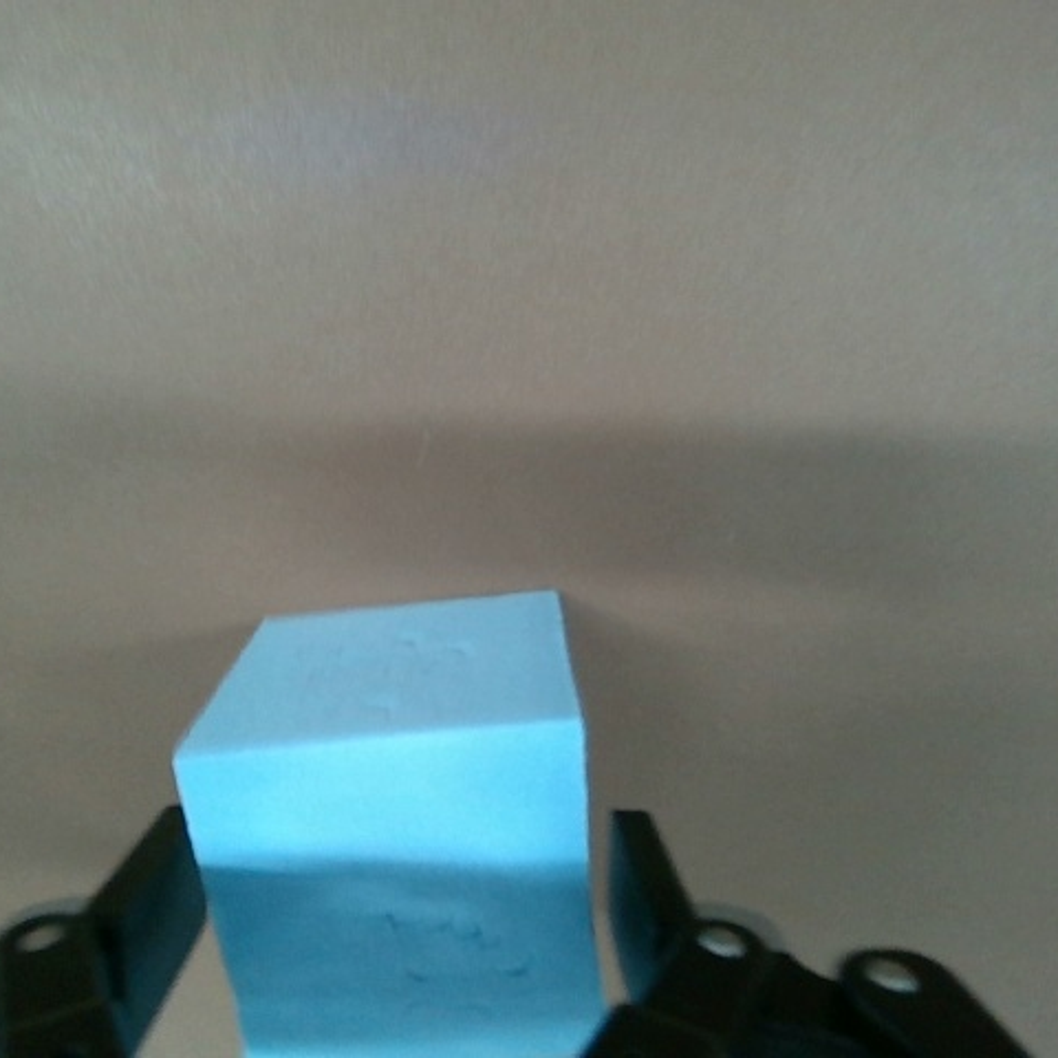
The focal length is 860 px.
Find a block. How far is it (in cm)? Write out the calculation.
Position in the image: (384, 761)
Edges: (197, 859), (587, 820)
Span in the image = √((587 − 197)² + (859 − 820)²) = 392 px
True span ≈ 5.9 cm
Depth = focal length × true span / span in the image = 860 × 5.9 / 392 = 12.9 cm
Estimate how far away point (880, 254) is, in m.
0.165
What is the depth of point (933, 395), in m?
0.171
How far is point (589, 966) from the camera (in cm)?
13.2
